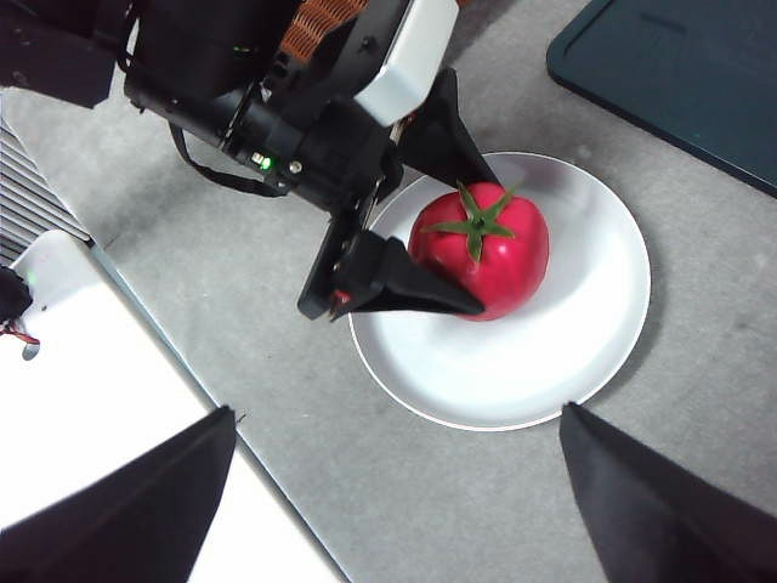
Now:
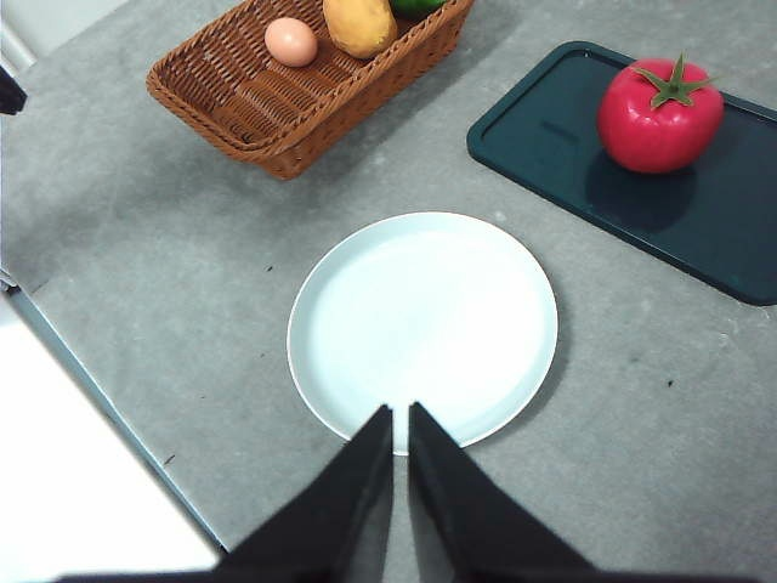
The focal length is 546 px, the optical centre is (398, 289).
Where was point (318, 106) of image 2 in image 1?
hidden
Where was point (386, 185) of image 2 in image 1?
hidden
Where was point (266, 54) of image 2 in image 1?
out of view
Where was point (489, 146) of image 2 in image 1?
[573, 64]
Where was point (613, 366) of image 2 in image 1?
[716, 332]
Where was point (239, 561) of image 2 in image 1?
on the gripper
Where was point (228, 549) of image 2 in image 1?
[300, 509]
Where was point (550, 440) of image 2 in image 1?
[636, 416]
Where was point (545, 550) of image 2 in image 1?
on the gripper
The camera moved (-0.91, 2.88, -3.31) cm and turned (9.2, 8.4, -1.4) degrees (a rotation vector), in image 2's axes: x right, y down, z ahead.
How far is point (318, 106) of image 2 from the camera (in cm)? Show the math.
Same point in image 1: hidden, so can't triangulate
Depth ~ 43.8 cm
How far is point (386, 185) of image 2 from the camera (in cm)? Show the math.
Same point in image 1: hidden, so can't triangulate
Depth ~ 46.8 cm
